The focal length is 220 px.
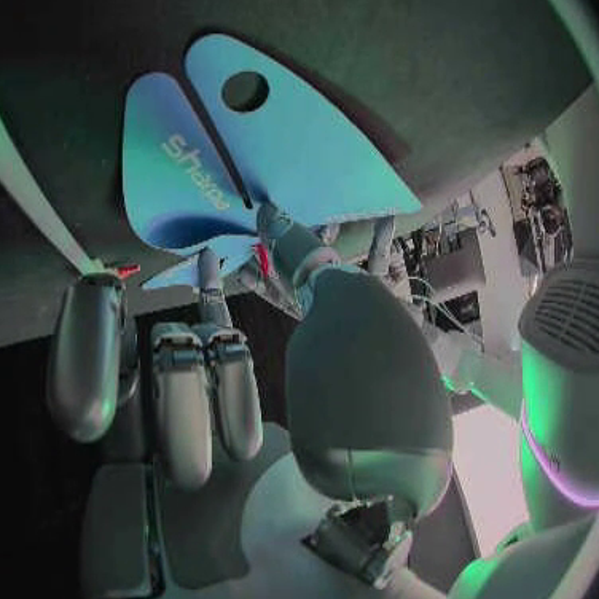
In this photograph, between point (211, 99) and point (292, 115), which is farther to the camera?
point (292, 115)

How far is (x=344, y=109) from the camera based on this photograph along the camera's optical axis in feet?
0.259

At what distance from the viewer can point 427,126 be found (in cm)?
10.7

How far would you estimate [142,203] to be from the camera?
0.240 ft

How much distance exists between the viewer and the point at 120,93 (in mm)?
33

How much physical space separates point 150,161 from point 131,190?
15 mm

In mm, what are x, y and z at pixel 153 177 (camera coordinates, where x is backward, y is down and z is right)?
(-65, -39, -55)

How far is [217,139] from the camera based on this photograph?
0.067m

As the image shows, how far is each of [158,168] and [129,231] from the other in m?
0.048

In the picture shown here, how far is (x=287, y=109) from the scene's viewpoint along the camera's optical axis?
0.068 meters

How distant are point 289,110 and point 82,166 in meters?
0.076

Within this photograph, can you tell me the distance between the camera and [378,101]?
0.079 metres

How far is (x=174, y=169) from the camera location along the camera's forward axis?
2.70 inches

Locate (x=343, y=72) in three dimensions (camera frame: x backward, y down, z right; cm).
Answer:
(-6.0, -6.4, 1.8)

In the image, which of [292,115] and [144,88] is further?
[292,115]

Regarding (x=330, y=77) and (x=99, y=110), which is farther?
(x=330, y=77)

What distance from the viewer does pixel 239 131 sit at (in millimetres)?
69

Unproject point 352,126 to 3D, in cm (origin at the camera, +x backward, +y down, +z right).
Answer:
(-8.9, -6.4, 2.7)

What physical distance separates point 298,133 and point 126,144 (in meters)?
0.067
